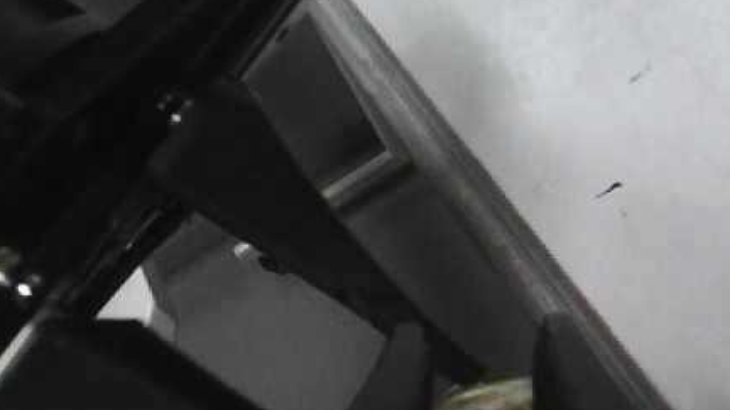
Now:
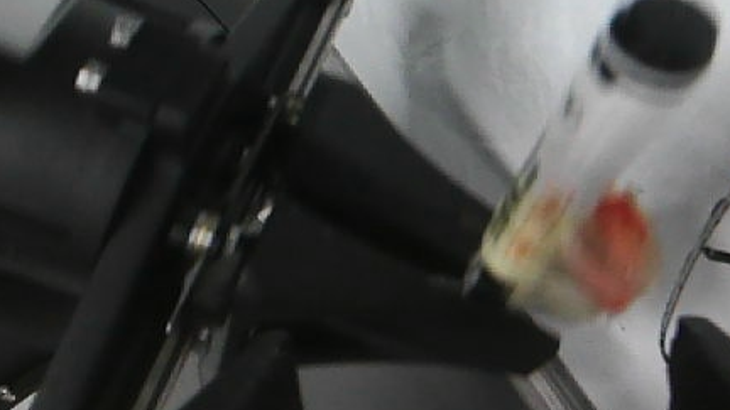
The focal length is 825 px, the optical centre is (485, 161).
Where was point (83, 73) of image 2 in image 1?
moved
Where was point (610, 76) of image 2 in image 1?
moved
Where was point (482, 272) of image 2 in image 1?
moved
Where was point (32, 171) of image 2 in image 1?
moved
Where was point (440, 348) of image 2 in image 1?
moved
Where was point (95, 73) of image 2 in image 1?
moved
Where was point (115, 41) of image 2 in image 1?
moved
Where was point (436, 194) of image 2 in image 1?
moved
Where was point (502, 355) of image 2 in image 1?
moved
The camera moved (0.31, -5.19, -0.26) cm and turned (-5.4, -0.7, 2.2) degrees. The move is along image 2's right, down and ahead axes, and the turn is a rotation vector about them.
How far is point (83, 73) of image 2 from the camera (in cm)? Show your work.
Same point in image 1: it moved, so can't triangulate
Depth by eye: about 14.8 cm
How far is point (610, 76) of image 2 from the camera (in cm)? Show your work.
Same point in image 1: it moved, so can't triangulate
Depth by eye: about 11.4 cm
